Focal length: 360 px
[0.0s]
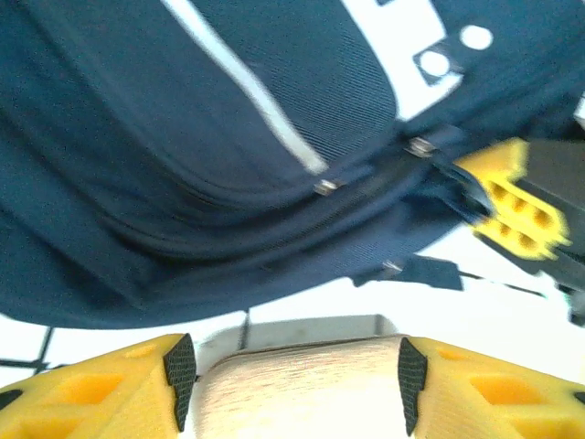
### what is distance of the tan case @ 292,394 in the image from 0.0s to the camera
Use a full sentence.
The tan case @ 292,394 in the image from 0.0s has a depth from the camera of 18.7 centimetres.

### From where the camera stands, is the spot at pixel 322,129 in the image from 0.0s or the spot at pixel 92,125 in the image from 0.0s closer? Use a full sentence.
Between the spot at pixel 322,129 in the image from 0.0s and the spot at pixel 92,125 in the image from 0.0s, the lens is nearest to the spot at pixel 92,125 in the image from 0.0s.

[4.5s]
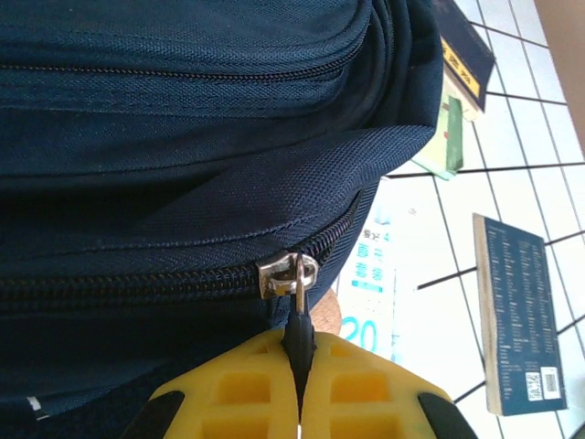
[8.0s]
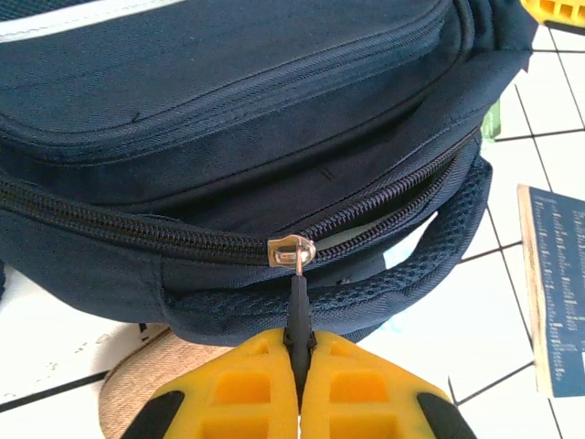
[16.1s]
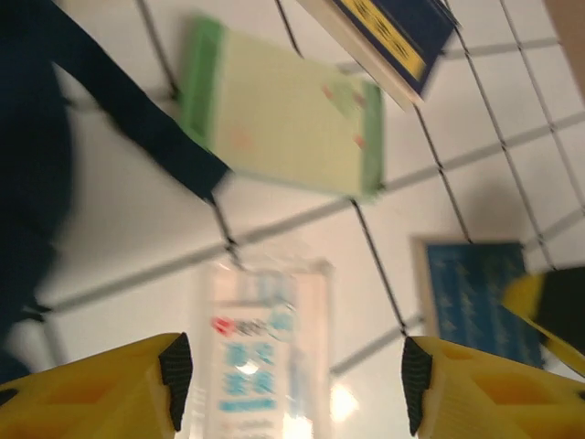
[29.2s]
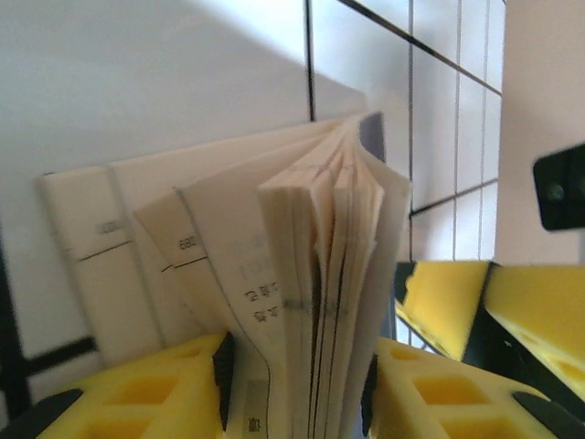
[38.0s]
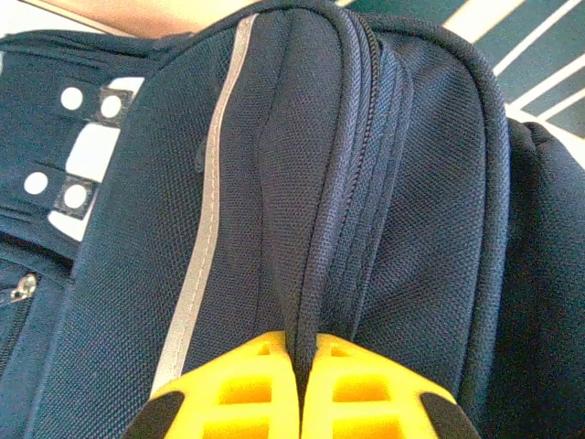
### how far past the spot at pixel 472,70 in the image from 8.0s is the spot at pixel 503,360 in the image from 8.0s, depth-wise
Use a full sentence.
How much farther the spot at pixel 503,360 in the image from 8.0s is than the spot at pixel 472,70 in the image from 8.0s from the camera: 13.9 centimetres.

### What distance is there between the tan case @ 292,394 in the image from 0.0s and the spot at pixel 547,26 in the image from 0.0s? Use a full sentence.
The tan case @ 292,394 in the image from 0.0s and the spot at pixel 547,26 in the image from 0.0s are 28.1 centimetres apart.

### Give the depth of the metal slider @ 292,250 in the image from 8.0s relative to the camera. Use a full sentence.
Seen from the camera, the metal slider @ 292,250 in the image from 8.0s lies at a depth of 9.4 centimetres.

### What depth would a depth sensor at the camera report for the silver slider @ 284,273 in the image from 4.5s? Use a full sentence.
The photo places the silver slider @ 284,273 in the image from 4.5s at a depth of 8.8 centimetres.

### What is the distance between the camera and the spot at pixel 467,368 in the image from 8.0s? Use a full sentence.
The spot at pixel 467,368 in the image from 8.0s has a depth from the camera of 28.0 centimetres.

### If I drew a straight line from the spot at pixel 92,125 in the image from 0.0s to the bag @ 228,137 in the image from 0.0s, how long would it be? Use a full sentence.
The direct distance between the spot at pixel 92,125 in the image from 0.0s and the bag @ 228,137 in the image from 0.0s works out to 6.1 centimetres.

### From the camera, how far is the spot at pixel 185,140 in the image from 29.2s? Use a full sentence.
The camera is separated from the spot at pixel 185,140 in the image from 29.2s by 9.2 centimetres.

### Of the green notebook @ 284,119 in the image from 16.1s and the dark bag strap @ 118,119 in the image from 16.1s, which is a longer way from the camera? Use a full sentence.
Of the green notebook @ 284,119 in the image from 16.1s and the dark bag strap @ 118,119 in the image from 16.1s, the one farther from the camera is the green notebook.

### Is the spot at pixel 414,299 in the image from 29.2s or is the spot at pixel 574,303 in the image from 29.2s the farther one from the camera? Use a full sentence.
When the spot at pixel 414,299 in the image from 29.2s and the spot at pixel 574,303 in the image from 29.2s are compared by camera distance, the farther is the spot at pixel 414,299 in the image from 29.2s.

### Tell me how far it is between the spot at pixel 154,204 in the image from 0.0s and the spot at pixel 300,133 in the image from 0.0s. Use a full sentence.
Measured in 3D, the distance from the spot at pixel 154,204 in the image from 0.0s to the spot at pixel 300,133 in the image from 0.0s is 8.2 centimetres.

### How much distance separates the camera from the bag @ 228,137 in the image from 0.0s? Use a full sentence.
The bag @ 228,137 in the image from 0.0s appears at a camera distance of 17.6 centimetres.

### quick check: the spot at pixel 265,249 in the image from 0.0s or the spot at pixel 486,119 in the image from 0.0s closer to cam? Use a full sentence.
Checking the spot at pixel 265,249 in the image from 0.0s against the spot at pixel 486,119 in the image from 0.0s, the one with less depth is the spot at pixel 265,249 in the image from 0.0s.

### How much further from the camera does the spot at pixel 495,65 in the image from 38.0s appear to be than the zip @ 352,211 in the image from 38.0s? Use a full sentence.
The additional distance from the camera to the spot at pixel 495,65 in the image from 38.0s, beyond the zip @ 352,211 in the image from 38.0s, is 36.0 centimetres.

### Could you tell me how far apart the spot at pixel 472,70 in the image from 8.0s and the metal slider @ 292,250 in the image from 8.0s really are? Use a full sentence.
The metal slider @ 292,250 in the image from 8.0s lies at a distance from the spot at pixel 472,70 in the image from 8.0s of about 12.6 centimetres.

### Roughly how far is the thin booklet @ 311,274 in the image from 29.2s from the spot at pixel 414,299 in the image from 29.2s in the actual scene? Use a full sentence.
Going straight from the thin booklet @ 311,274 in the image from 29.2s to the spot at pixel 414,299 in the image from 29.2s covers 13.1 centimetres.

